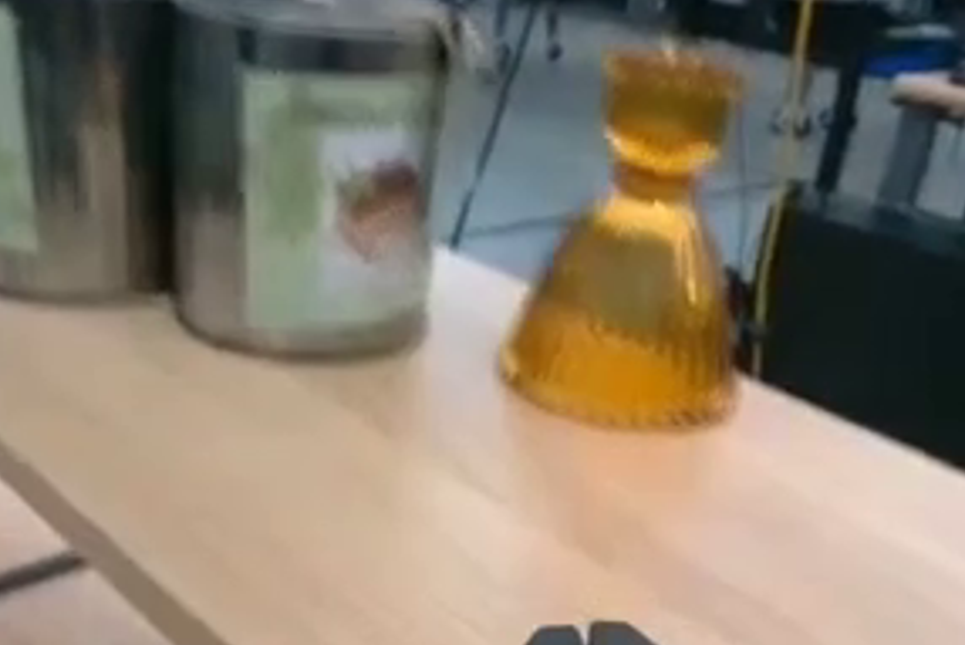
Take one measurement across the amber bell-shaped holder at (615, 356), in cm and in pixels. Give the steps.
Actual size ≈ 9.7 cm
Opposite edges: (616, 427), (621, 52)
Size in the image = √((621 − 616)² + (427 − 52)²) = 375 px
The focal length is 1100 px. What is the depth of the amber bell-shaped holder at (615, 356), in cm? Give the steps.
Distance from the camera = focal length × actual size / size in the image = 1100 × 9.7 / 375 = 28.5 cm
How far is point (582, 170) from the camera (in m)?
4.683
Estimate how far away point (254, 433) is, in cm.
26.7
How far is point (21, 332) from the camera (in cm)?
30.2
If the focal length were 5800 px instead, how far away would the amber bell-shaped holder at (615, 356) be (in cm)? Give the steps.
Distance from the camera = focal length × actual size / size in the image = 5800 × 9.7 / 375 = 150.0 cm
